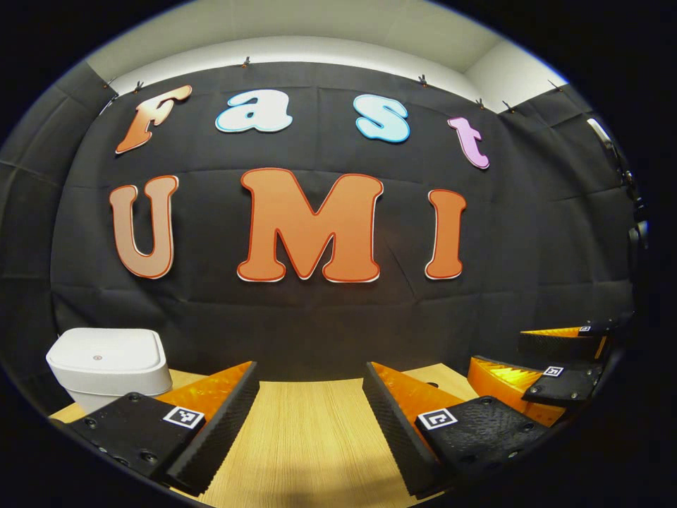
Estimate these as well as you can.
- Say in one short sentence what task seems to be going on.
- No clear task is under way; the open gripper is just facing a wall of decorative letters.
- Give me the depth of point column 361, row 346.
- 0.60 m
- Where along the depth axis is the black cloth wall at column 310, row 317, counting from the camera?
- 0.56 m
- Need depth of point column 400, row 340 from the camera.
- 0.62 m
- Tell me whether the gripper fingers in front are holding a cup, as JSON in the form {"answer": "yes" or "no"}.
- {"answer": "no"}
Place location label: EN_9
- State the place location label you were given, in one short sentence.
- The place location label is EN_9.
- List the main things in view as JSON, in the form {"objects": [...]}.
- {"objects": ["large decorative letters", "black cloth backdrop", "white lidded container", "wood-grain tabletop", "black and orange gripper fingers", "square black-and-white markers"]}
